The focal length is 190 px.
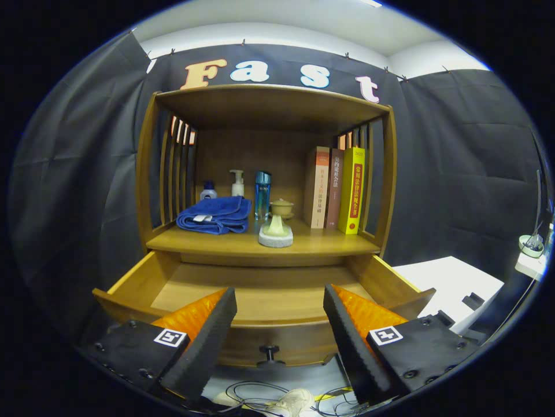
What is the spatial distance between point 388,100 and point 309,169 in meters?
0.979

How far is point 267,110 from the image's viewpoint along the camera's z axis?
456mm

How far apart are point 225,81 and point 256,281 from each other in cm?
114.3

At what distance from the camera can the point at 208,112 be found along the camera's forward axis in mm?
447

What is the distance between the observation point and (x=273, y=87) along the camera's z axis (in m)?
0.319

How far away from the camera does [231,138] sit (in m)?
0.661

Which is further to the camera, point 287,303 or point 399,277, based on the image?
point 287,303

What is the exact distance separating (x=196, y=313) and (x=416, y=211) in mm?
1329

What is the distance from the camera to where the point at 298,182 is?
717mm

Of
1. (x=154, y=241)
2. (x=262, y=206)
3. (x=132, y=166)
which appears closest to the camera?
(x=154, y=241)

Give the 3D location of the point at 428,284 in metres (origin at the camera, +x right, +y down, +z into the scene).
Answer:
(0.493, 0.277, 0.418)

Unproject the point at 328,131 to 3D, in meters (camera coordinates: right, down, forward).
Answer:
(0.189, -0.329, 0.636)

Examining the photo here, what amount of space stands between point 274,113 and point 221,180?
346mm

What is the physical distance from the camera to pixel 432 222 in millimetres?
1045

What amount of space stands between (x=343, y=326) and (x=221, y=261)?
1.569 feet

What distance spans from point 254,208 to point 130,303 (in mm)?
553

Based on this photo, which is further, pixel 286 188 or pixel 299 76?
pixel 299 76

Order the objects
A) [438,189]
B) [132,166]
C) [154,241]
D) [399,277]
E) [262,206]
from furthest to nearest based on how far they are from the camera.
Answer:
[438,189] → [132,166] → [262,206] → [154,241] → [399,277]

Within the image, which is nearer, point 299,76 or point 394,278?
point 394,278

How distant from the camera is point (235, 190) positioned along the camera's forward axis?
0.662 meters

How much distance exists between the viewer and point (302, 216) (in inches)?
27.86

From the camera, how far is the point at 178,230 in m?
0.460

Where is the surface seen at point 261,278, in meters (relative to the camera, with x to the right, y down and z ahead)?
(-0.044, 0.211, 0.466)
